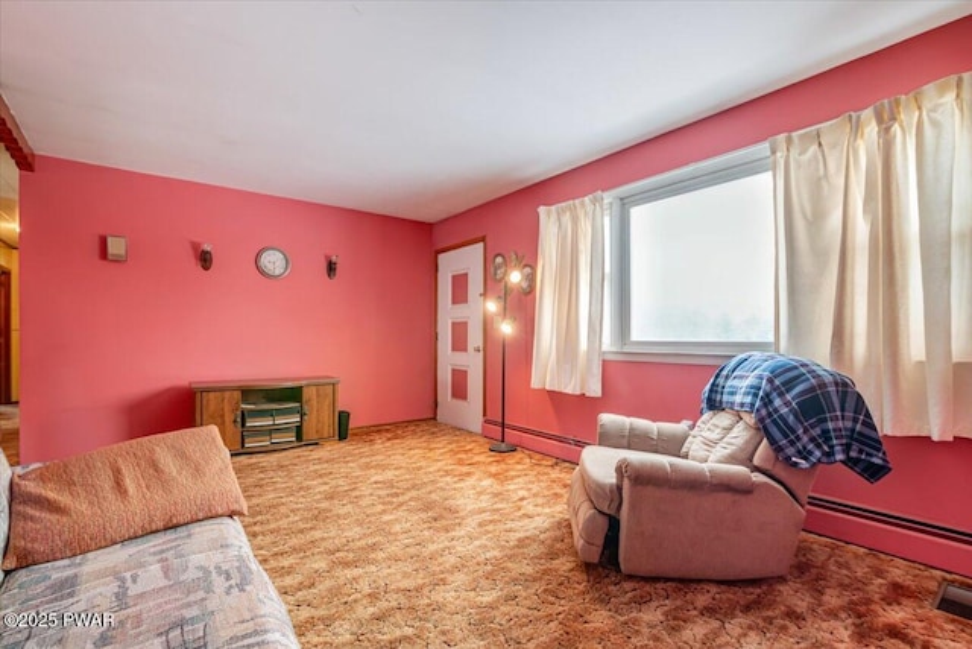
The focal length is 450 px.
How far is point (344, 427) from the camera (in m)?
4.609
